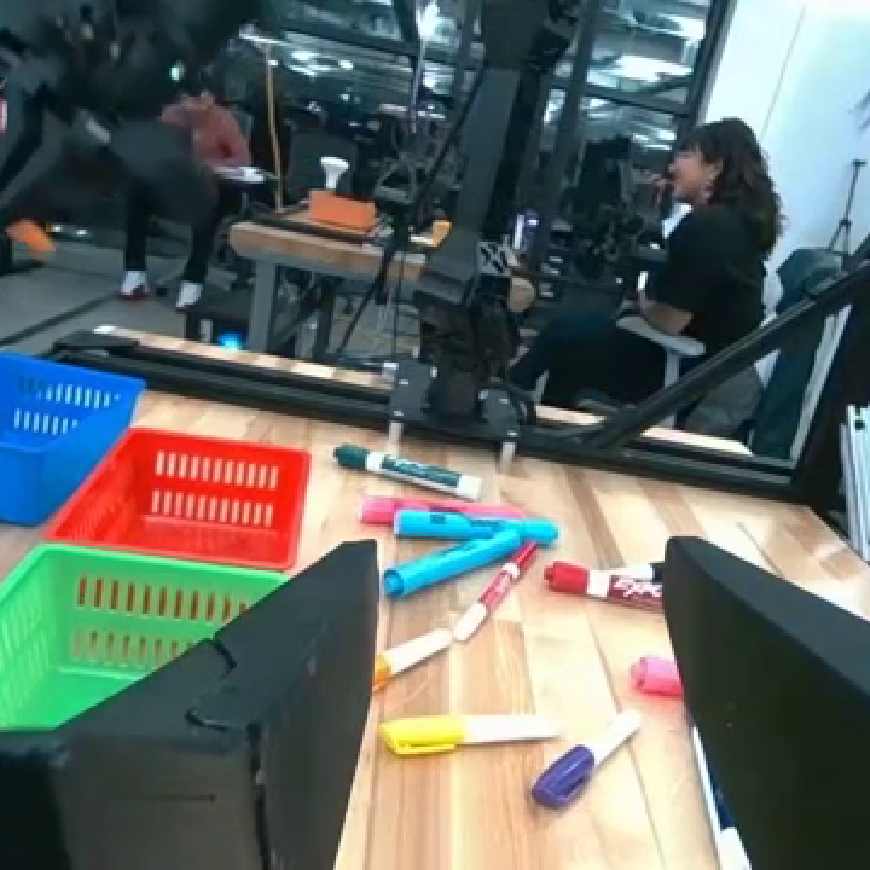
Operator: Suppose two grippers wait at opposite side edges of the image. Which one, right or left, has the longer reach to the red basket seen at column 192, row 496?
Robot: Right
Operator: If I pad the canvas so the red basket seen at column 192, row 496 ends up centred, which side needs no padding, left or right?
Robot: Right
